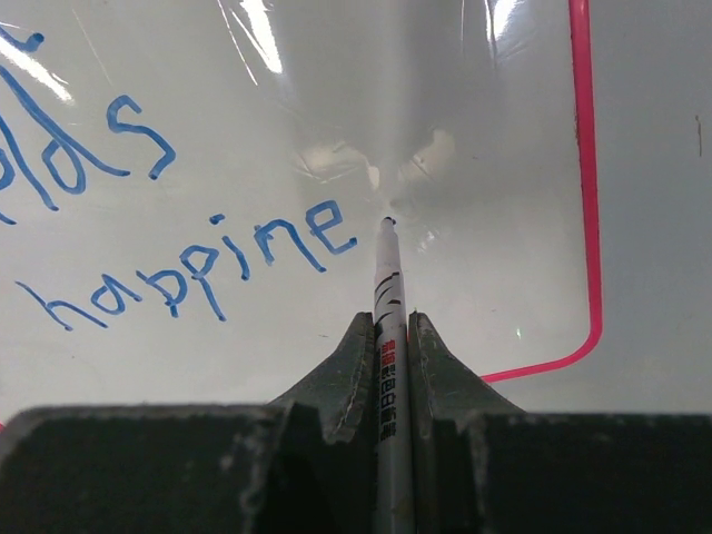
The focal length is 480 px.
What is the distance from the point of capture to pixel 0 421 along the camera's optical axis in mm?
300

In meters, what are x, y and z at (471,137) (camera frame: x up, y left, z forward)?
(0.049, -0.043, 0.176)

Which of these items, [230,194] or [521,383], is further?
[521,383]

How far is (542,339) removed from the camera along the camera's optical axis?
0.780ft

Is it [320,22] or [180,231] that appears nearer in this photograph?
[320,22]

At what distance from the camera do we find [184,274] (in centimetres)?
22.5

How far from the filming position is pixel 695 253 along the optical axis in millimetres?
256

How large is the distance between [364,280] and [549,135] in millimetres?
100

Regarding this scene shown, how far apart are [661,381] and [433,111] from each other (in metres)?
0.204

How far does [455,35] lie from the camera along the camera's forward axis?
0.513 ft

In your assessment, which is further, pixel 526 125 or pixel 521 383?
pixel 521 383

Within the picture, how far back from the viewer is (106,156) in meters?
0.192

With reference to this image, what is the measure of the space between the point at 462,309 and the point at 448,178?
71 mm

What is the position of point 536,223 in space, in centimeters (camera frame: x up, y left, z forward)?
(1.9, -7.6, 19.6)

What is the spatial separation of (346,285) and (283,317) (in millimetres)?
38

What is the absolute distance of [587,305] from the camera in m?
0.223

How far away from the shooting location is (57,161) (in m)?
0.195
